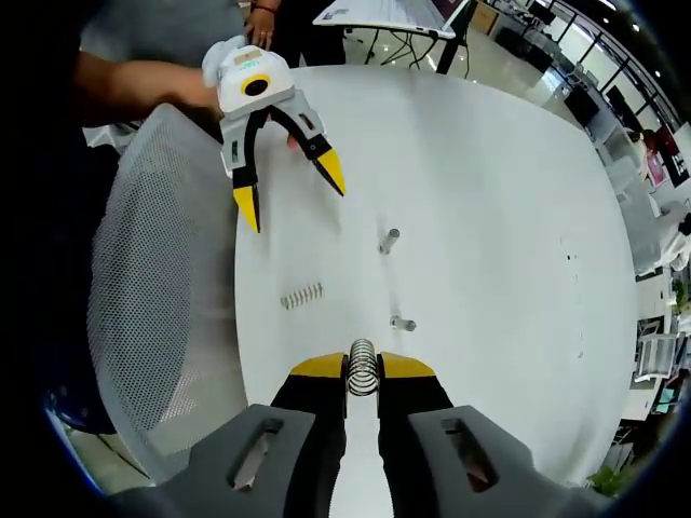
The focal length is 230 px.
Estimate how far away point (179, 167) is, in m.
0.208
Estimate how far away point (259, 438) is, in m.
0.044
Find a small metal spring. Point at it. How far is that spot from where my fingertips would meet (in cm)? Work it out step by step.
Where the fingertips would meet: pixel (361, 359), depth ≈ 12.5 cm
Small metal spring: pixel (313, 291), depth ≈ 26.6 cm
Ahead = object depth − fingertip depth = 26.6 − 12.5 = 14.1 cm
Right of the fingertips ≈ -5.2 cm
Down from the fingertips ≈ -1.9 cm
Distance = √(ahead² + right² + down²) = √(14.1² + (-5.2)² + (-1.9)²) = 15.1 cm
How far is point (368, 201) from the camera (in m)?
0.301
